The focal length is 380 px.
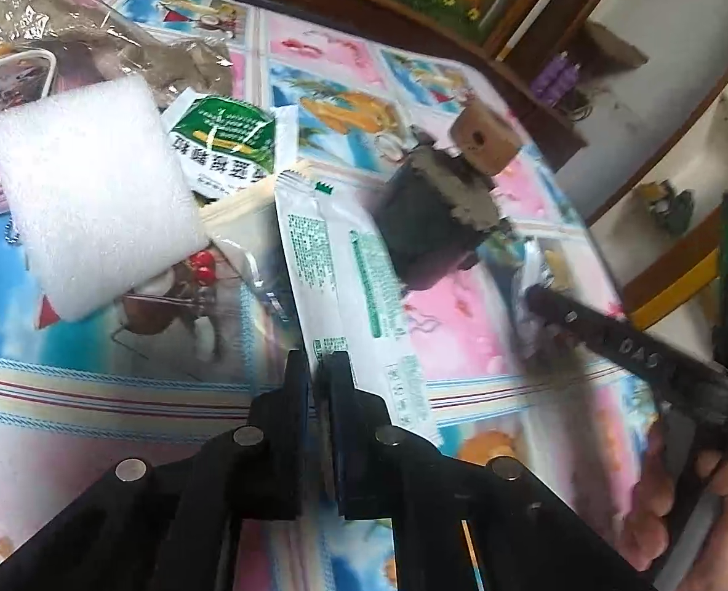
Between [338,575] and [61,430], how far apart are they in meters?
0.106

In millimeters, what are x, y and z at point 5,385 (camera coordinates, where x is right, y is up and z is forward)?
(-115, -33, 80)

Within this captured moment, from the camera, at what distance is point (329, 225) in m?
0.157

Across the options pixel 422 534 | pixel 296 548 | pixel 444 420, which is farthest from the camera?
pixel 444 420

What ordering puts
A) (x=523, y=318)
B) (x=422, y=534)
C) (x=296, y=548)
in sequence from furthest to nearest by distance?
(x=523, y=318) → (x=296, y=548) → (x=422, y=534)

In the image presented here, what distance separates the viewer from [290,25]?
342mm

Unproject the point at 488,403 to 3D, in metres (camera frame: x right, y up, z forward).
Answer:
(0.068, -0.058, 0.190)

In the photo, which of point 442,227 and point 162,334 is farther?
point 442,227

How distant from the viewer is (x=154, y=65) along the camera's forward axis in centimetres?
15.8

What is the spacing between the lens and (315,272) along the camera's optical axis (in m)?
0.140

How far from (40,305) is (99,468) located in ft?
0.204

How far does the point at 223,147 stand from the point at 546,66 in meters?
1.457

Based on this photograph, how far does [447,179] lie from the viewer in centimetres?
17.0

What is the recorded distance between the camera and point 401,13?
0.927 metres

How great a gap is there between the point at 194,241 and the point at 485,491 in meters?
0.127

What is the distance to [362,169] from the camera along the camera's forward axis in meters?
0.243

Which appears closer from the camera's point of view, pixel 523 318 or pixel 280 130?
pixel 280 130

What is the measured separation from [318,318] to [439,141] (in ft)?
0.887

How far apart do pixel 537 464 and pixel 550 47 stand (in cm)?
150.9

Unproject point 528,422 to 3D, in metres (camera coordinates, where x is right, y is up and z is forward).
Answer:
(0.098, -0.075, 0.200)

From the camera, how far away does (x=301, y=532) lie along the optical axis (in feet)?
0.366

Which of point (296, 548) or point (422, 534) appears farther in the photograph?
point (296, 548)

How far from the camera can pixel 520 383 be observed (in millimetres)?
213
